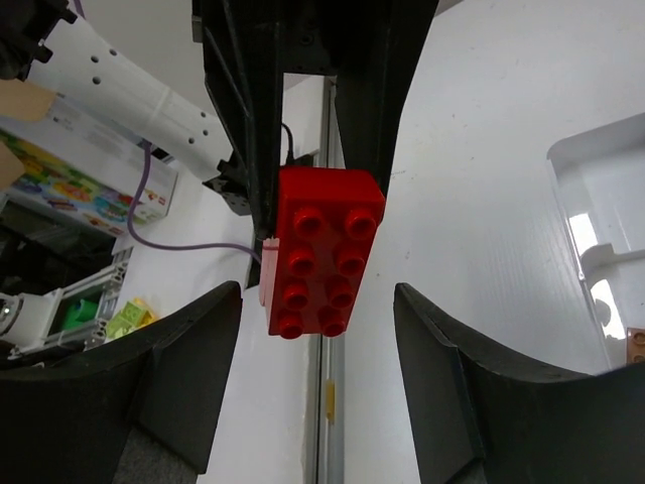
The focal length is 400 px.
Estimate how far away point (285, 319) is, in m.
0.14
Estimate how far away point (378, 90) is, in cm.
13.0
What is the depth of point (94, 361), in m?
0.07
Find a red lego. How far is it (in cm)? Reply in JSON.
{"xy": [330, 209], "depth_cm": 11.8}
